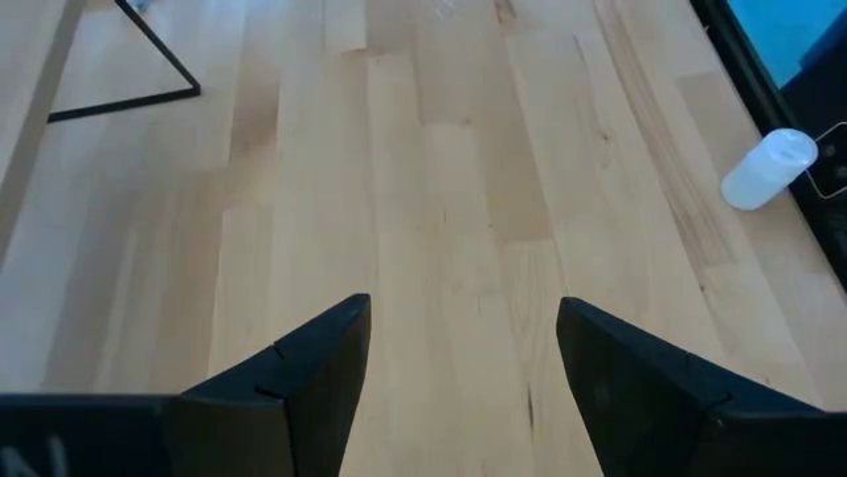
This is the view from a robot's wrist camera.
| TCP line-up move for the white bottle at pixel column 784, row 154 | right 22.7 centimetres, up 1.4 centimetres |
